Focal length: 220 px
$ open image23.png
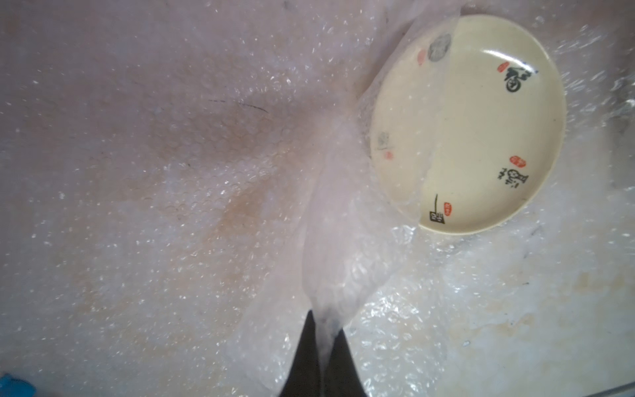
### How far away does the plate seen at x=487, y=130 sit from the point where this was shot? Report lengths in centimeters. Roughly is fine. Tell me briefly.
The camera is 19 cm from the plate seen at x=487, y=130.

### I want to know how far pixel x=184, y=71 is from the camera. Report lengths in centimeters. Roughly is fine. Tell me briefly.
It's about 17 cm away.

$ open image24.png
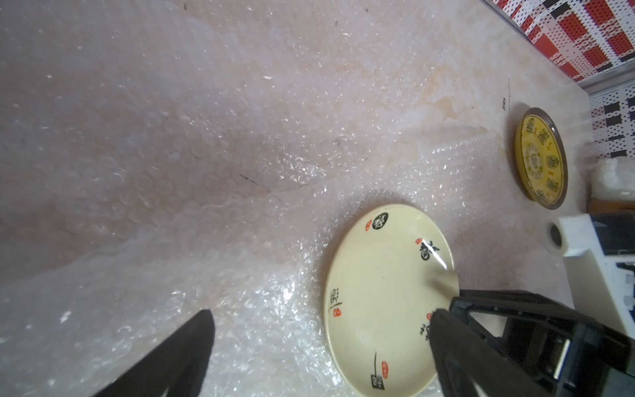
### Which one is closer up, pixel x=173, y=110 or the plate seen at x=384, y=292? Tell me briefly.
It looks like pixel x=173, y=110 is nearer.

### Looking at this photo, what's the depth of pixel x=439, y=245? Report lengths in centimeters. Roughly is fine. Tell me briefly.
About 23 cm.

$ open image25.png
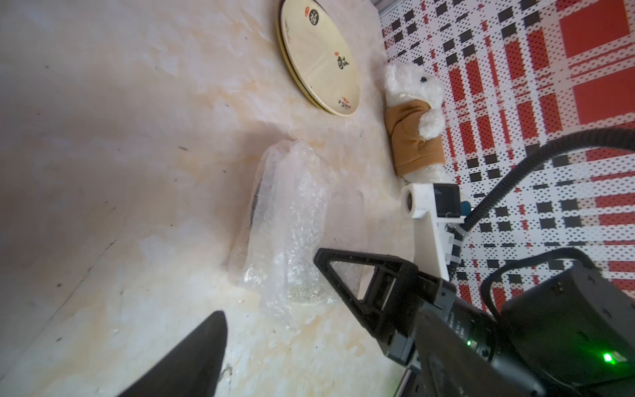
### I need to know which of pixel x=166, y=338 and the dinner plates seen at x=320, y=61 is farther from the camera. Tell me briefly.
Probably the dinner plates seen at x=320, y=61.

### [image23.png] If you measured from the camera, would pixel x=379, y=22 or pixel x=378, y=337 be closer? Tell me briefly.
Should be pixel x=379, y=22.

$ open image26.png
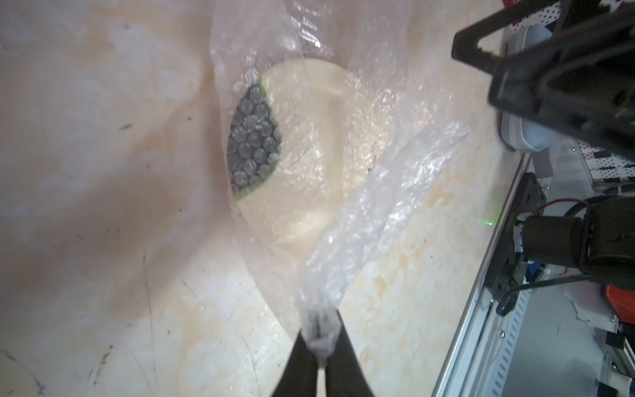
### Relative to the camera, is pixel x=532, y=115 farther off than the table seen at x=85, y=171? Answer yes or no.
no

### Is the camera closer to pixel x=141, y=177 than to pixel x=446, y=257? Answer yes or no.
yes

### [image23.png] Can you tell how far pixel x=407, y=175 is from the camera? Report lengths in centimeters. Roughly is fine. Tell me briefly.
Somewhere near 19 cm.

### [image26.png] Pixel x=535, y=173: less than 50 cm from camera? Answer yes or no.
yes

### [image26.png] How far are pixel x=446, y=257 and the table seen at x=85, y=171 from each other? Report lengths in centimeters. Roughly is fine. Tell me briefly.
~32 cm

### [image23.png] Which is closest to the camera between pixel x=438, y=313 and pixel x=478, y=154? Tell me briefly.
Going with pixel x=478, y=154.

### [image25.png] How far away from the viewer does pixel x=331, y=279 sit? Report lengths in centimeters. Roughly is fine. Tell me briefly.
Depth: 20 cm.

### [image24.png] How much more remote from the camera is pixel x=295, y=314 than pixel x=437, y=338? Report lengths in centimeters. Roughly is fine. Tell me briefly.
Depth difference is 8 cm.

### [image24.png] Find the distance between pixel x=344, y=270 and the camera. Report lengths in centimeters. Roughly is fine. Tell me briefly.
19 cm or so.

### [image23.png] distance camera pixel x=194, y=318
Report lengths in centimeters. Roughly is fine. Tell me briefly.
About 21 cm.

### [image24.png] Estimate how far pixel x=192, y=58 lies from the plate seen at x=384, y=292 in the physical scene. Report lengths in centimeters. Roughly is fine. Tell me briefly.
About 23 cm, straight-line.

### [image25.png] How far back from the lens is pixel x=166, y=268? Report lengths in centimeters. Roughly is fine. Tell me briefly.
Approximately 15 cm.

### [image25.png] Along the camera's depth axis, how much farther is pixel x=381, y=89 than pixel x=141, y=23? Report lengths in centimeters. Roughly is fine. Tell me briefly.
Around 33 cm, I think.

